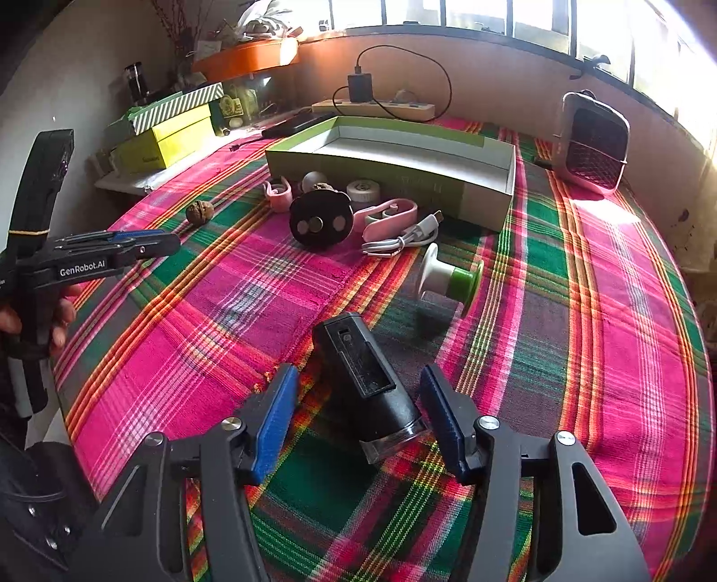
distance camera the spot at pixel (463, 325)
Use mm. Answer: 142
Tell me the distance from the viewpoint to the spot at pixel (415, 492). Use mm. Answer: 91
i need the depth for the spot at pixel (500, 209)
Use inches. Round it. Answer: 7
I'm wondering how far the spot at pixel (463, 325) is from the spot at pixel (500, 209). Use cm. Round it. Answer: 10
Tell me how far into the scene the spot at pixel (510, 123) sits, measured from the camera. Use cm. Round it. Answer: 43
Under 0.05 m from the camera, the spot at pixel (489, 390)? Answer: No
